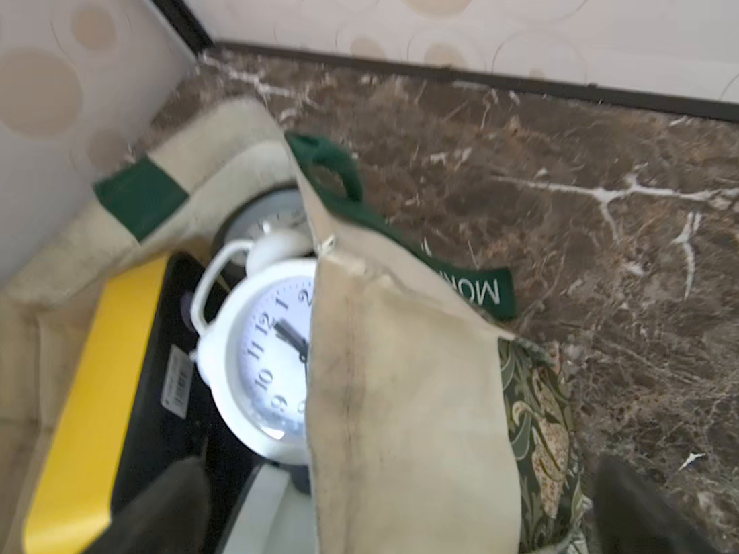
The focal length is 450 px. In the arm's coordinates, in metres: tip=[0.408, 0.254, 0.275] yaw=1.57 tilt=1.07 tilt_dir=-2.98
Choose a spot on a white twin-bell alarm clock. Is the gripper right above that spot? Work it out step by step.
White twin-bell alarm clock: at (252, 348)
Going straight down, the gripper lands at: (486, 516)
Error right in the picture ≈ -0.095 m
Error up in the picture ≈ 0.061 m
Picture right, in the arm's axes = (cos(yaw), sin(yaw)) = (cos(1.57), sin(1.57)) = (0.001, 1.000)
Picture up, in the arm's axes = (-sin(yaw), cos(yaw)) = (-1.000, 0.001)
Move = error right × picture right + error up × picture up = -0.095 × (0.001, 1.000) + 0.061 × (-1.000, 0.001) = (-0.061, -0.095) m
Target = tip + move = (0.408, 0.254) + (-0.061, -0.095) = (0.347, 0.159) m
Length of the move = √((-0.061)² + (-0.095)²) = 0.113 m
Lined up (within 0.02 m)? 0.113 ≥ 0.02, so no
